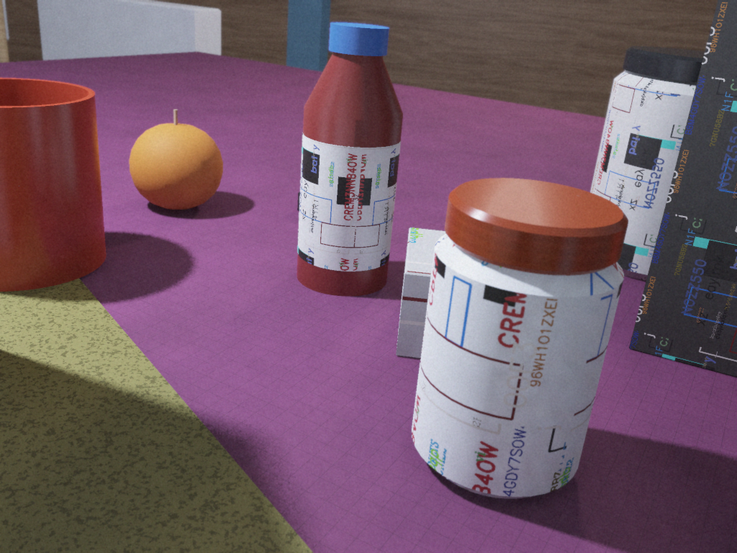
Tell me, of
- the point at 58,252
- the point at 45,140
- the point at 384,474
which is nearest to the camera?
the point at 384,474

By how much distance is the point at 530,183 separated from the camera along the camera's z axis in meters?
0.248

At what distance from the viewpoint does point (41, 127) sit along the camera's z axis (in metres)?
0.335

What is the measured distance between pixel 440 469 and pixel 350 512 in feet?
0.115

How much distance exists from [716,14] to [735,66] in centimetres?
2.3

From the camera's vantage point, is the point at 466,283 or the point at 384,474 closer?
the point at 466,283

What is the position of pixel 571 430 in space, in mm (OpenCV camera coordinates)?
(67, 51, 232)

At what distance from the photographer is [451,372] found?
0.230 metres

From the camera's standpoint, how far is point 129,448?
0.819 ft

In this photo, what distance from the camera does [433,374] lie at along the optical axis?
238 mm

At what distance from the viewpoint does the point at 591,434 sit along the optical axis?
28.4 centimetres

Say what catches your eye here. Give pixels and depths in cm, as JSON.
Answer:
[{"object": "bottle", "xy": [349, 166], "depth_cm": 35.8}]

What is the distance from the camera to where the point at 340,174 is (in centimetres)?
36.0

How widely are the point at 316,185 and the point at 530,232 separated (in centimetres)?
18.4

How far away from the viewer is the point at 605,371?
0.333 m

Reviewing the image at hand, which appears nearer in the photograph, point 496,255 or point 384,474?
point 496,255

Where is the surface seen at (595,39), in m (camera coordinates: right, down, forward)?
(0.908, -0.948, 2.809)

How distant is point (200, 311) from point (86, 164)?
98 millimetres
